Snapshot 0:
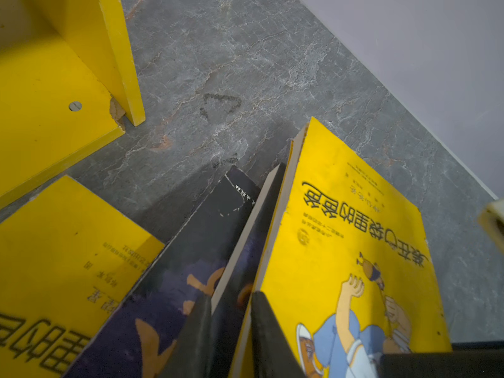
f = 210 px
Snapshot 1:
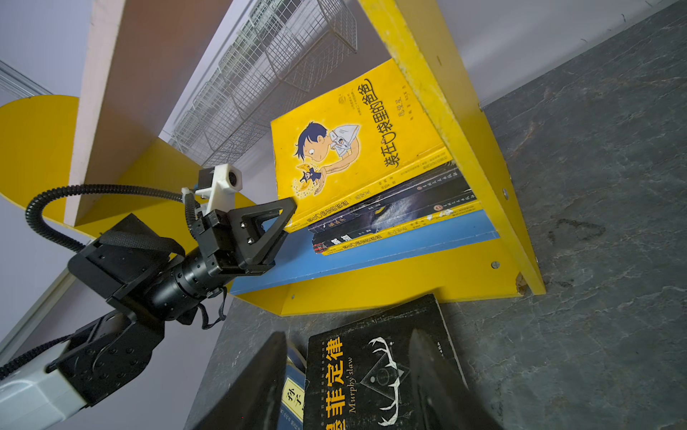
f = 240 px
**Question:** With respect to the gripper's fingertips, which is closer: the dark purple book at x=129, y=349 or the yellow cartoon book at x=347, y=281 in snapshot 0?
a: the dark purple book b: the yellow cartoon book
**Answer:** a

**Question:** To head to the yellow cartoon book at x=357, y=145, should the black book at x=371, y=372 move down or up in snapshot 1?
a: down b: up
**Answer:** b

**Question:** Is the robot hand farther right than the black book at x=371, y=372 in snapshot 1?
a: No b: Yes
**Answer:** a

